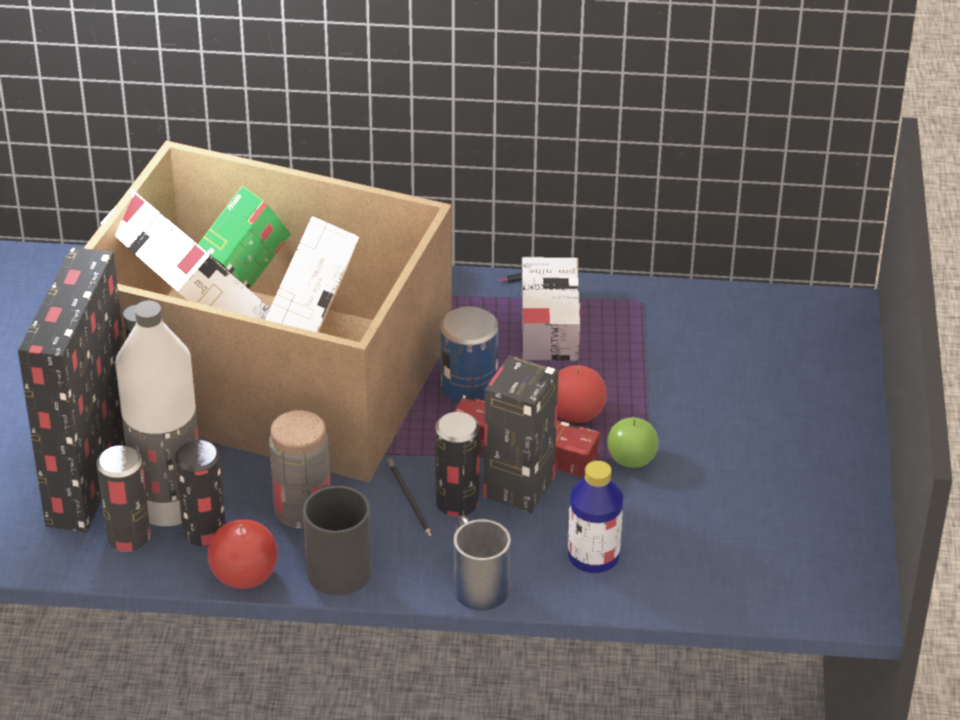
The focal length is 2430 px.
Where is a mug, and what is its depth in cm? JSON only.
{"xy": [337, 540], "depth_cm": 283.6}
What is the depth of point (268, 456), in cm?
307.4
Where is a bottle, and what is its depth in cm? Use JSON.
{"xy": [157, 406], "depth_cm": 285.2}
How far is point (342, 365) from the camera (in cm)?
292.5
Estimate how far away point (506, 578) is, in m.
2.870
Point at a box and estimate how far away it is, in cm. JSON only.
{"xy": [520, 433], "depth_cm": 292.4}
